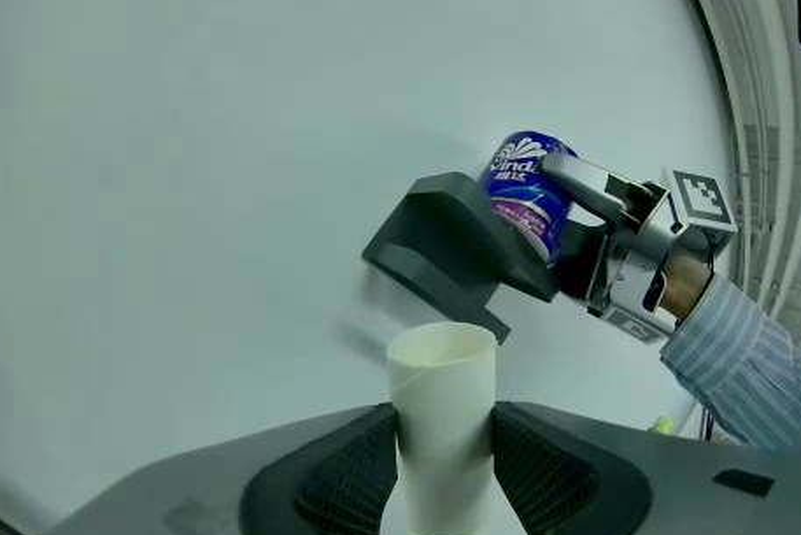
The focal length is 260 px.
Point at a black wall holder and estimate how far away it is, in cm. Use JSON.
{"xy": [444, 241], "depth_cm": 28.7}
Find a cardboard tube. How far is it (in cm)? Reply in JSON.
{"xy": [456, 404], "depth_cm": 8.5}
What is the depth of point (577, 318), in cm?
44.4
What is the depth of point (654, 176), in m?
0.488
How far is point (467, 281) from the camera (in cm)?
31.4
